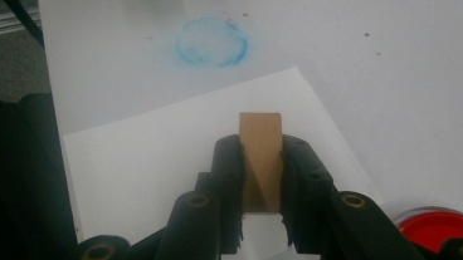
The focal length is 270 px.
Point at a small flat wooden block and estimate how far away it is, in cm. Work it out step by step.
Location: (261, 156)
Endpoints: (261, 113), (261, 211)
Span in pixels = 211 - 113 = 98 px
Real span ≈ 3.7 cm
Distance = focal length · real span / span in pixels = 270 · 3.7 / 98 = 10.2 cm
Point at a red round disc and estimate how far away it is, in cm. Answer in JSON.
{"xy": [446, 226], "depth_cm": 13.4}
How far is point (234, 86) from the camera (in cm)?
17.4
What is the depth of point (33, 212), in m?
0.147
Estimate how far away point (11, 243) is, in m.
0.142
